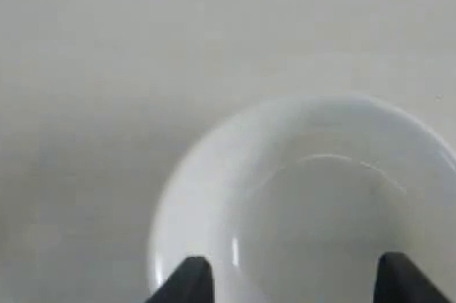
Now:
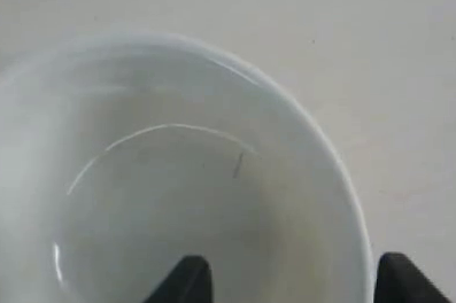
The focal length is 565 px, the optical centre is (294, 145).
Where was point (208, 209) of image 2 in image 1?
[351, 220]
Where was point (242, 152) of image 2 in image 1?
[379, 178]
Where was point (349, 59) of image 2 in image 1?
out of view
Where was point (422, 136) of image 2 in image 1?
out of view
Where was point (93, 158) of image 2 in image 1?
[264, 179]
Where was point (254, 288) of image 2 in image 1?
hidden
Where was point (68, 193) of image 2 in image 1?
[244, 205]
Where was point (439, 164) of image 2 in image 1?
out of view
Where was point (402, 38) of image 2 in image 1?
out of view
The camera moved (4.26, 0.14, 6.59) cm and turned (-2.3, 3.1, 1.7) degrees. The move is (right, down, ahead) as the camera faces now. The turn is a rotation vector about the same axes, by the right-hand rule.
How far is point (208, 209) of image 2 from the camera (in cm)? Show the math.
Same point in image 1: (351, 220)
Lens distortion: small
With the camera's turn undone = (351, 220) rotated by (2.3, -3.1, -1.7) degrees = (322, 196)
Parallax in x = 322 − 208 = 114 px
Pixels from centre = 322 − 294 = 28 px
Depth = (focal length × move right − pixels from centre × move ahead) ÷ parallax = (565 × 4.26 − 28 × 6.59) ÷ 114 = (2406.9 − 184.52) ÷ 114 = 2222.38 ÷ 114 = 19.5 cm
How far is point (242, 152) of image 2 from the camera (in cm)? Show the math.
Same point in image 1: (379, 178)
Lens distortion: small
With the camera's turn undone = (379, 178) rotated by (2.3, -3.1, -1.7) degrees = (348, 153)
Parallax in x = 348 − 242 = 106 px
Pixels from centre = 348 − 294 = 54 px
Depth = (focal length × move right − pixels from centre × move ahead) ÷ parallax = (565 × 4.26 − 54 × 6.59) ÷ 106 = (2406.9 − 355.86) ÷ 106 = 2051.04 ÷ 106 = 19.3 cm
